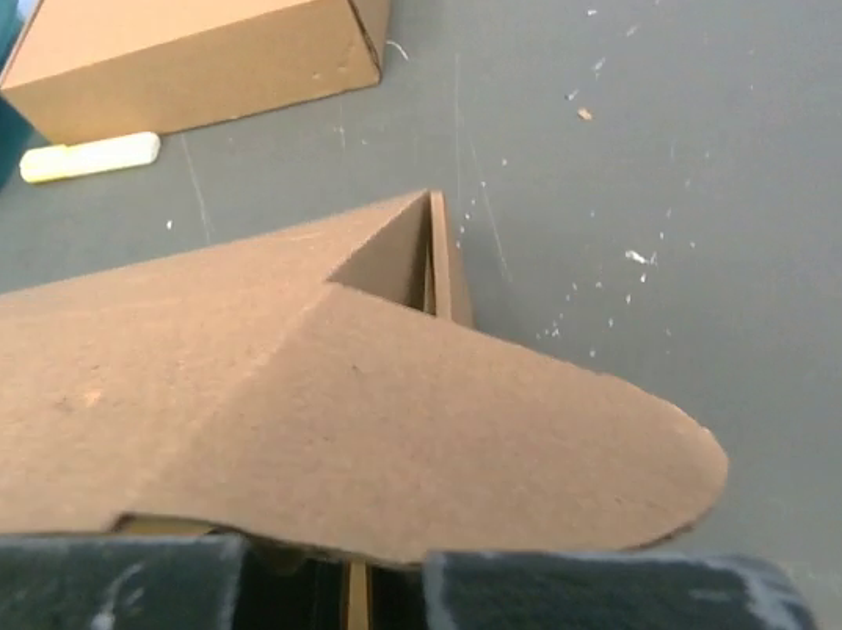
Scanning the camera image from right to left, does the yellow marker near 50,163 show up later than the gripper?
Yes.
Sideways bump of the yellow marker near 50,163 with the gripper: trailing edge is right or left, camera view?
Right.
